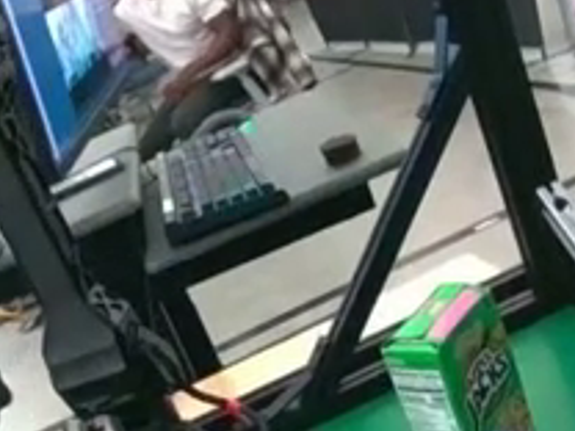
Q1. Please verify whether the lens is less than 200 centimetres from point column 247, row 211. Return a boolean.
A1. true

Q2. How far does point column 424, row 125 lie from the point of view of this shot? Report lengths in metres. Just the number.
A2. 0.734

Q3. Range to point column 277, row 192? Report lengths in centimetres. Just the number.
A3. 114.1

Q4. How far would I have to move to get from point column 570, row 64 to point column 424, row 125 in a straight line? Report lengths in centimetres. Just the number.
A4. 406.8

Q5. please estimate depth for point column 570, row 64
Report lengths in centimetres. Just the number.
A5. 456.6

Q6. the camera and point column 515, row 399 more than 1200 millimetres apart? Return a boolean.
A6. false

